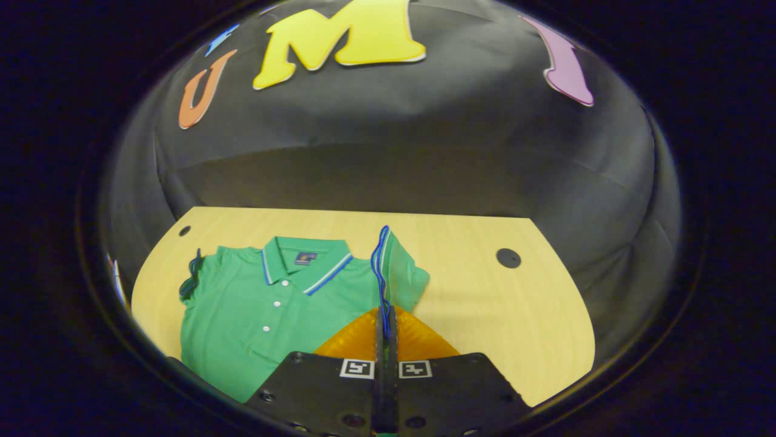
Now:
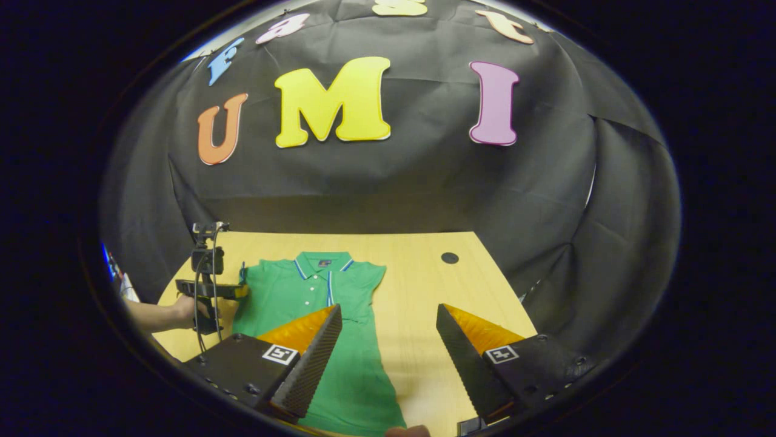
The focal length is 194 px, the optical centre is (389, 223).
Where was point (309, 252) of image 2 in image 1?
[285, 238]
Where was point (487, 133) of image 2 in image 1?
[564, 81]
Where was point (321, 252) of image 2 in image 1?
[304, 238]
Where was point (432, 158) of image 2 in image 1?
[491, 97]
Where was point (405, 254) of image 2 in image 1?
[440, 248]
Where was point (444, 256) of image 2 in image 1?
[498, 255]
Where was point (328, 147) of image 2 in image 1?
[323, 78]
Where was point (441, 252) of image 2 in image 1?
[493, 248]
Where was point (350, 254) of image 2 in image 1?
[349, 244]
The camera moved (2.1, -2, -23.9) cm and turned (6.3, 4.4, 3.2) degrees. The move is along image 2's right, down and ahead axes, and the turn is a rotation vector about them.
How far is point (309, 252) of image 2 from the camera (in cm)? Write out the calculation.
Same point in image 1: (285, 238)
Lens distortion: too large to triangulate
Depth by eye ~ 56.6 cm
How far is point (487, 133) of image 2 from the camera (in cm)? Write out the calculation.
Same point in image 1: (564, 81)
Lens distortion: too large to triangulate
Depth by eye ~ 43.0 cm
